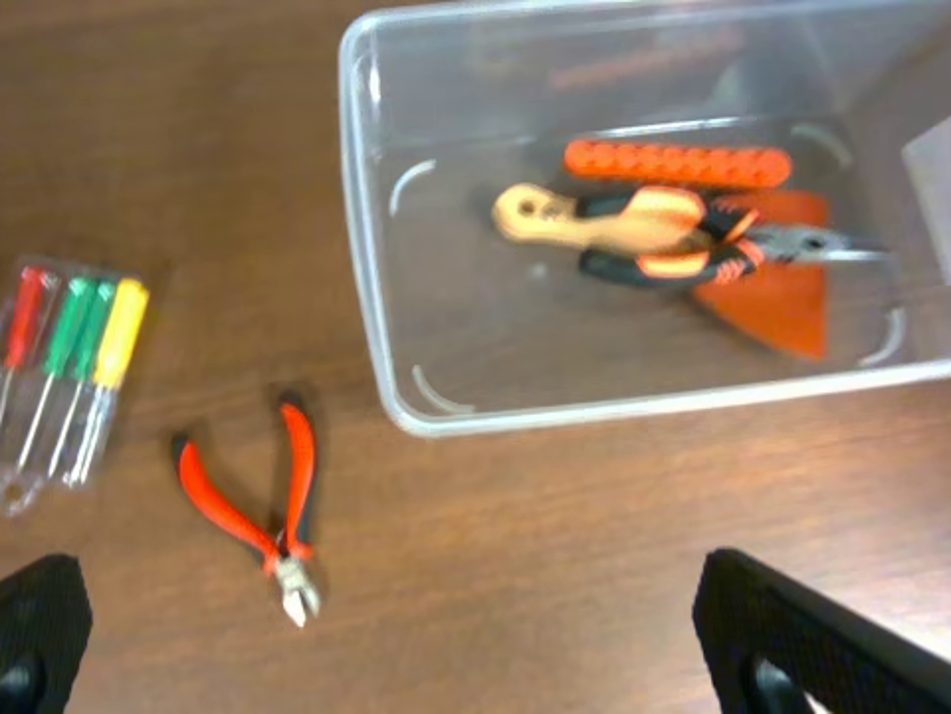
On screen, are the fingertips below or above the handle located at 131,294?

In the 2D image, the fingertips are below the handle located at 131,294.

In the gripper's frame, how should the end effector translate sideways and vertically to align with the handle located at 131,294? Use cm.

The alignment correction needed for the handle located at 131,294 in the gripper's frame is 13.6 centimeters to the left and 4.4 centimeters down.

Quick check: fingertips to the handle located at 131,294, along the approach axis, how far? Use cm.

About 24.2 centimeters.

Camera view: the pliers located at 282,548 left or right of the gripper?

Left, I think.

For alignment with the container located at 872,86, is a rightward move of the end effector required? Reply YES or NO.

YES

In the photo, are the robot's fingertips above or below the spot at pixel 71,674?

The robot's fingertips appear above the spot at pixel 71,674 in the photo.

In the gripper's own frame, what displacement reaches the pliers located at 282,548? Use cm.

In the end effector's own frame, reaching the pliers located at 282,548 takes a move of 5.5 centimeters to the left, 14.8 centimeters down and 17.0 centimeters forward.

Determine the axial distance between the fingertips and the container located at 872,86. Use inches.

Roughly 12.8 inches ahead of the tips.

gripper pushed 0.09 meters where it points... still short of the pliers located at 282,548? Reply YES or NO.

YES

